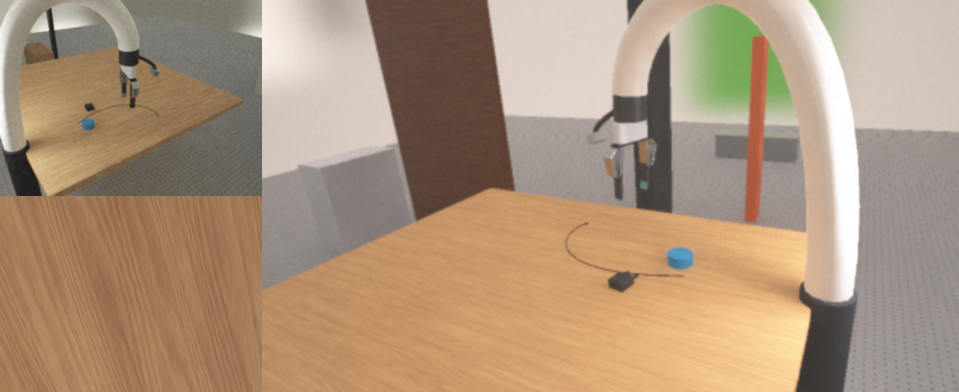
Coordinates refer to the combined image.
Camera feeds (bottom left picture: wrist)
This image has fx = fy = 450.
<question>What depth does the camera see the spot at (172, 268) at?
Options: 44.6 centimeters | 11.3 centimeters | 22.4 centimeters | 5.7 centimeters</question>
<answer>22.4 centimeters</answer>
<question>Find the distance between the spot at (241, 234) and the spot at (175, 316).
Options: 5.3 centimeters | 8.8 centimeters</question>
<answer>5.3 centimeters</answer>
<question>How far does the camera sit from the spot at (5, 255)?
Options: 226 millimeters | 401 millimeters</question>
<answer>226 millimeters</answer>
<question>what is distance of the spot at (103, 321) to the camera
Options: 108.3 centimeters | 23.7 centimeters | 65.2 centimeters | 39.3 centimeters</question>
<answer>23.7 centimeters</answer>
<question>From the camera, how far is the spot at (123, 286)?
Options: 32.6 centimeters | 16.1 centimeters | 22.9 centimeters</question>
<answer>22.9 centimeters</answer>
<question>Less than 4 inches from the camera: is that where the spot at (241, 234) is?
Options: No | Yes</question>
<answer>No</answer>
